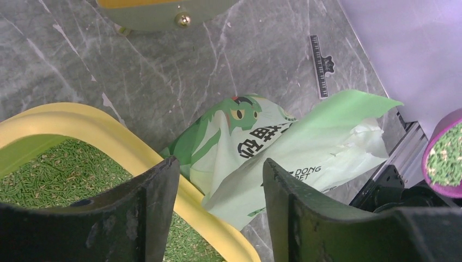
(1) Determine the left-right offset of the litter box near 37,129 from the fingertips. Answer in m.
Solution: 0.137 m to the left.
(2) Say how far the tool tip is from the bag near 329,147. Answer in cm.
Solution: 9.6 cm.
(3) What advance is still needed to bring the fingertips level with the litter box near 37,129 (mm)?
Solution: 29 mm.
